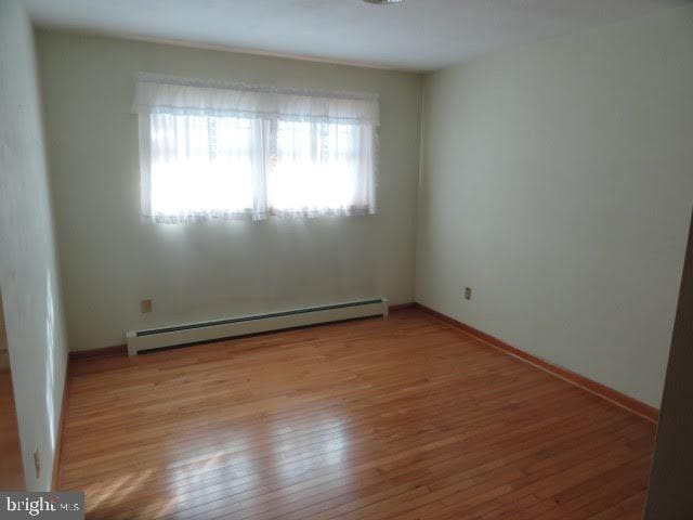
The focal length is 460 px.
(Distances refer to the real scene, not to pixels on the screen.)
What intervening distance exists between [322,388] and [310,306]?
51.3 inches

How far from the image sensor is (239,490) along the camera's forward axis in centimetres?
206

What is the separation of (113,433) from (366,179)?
2.82 meters

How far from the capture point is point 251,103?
363 cm

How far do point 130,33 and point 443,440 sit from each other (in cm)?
325

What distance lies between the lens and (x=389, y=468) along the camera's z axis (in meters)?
2.21

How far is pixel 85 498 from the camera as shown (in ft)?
6.55

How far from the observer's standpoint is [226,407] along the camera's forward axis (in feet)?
9.12

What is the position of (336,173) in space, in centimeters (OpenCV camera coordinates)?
(-9, -77, 406)

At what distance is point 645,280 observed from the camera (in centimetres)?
270

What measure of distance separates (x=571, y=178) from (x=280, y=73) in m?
2.38

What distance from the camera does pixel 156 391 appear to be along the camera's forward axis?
297 centimetres

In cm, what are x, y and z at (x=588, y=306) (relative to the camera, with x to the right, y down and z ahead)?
(161, 31, 304)

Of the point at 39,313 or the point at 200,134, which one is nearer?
the point at 39,313

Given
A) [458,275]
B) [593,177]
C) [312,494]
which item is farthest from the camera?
[458,275]

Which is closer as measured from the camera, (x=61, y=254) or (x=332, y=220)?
(x=61, y=254)

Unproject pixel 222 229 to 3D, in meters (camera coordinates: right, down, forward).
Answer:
(-1.02, -0.25, 3.76)

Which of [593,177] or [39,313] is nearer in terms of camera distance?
[39,313]

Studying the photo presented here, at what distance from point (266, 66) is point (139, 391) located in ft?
8.62

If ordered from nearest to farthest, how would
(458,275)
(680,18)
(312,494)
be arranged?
(312,494), (680,18), (458,275)

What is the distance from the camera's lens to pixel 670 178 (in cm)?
253

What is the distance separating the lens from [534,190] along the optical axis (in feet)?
11.0

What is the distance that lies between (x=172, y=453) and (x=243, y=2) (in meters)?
2.40
